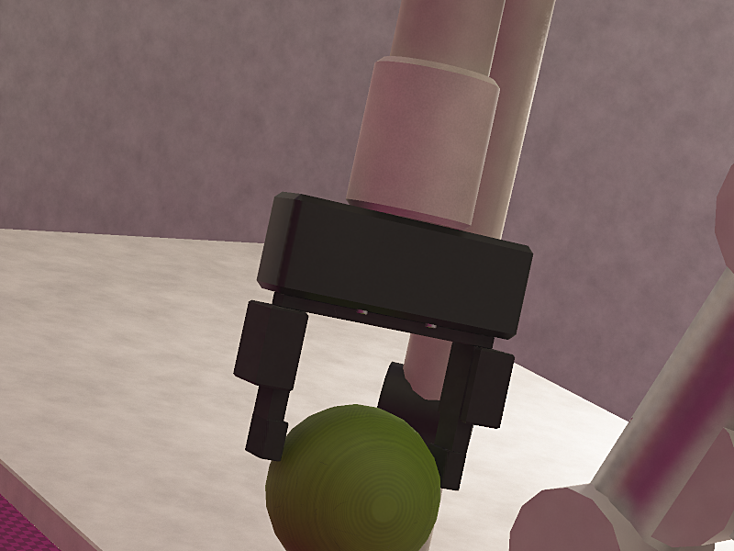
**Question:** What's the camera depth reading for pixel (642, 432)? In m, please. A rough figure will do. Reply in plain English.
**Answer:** Looking through the camera, pixel (642, 432) is about 1.1 m away.

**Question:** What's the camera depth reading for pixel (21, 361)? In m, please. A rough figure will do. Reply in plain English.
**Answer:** Looking through the camera, pixel (21, 361) is about 1.8 m away.

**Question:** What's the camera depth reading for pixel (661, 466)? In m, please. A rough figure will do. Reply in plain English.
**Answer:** Looking through the camera, pixel (661, 466) is about 1.1 m away.

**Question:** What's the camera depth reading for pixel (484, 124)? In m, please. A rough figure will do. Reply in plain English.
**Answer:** Looking through the camera, pixel (484, 124) is about 0.8 m away.

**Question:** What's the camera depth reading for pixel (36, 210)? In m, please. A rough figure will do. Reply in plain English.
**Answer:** Looking through the camera, pixel (36, 210) is about 5.3 m away.

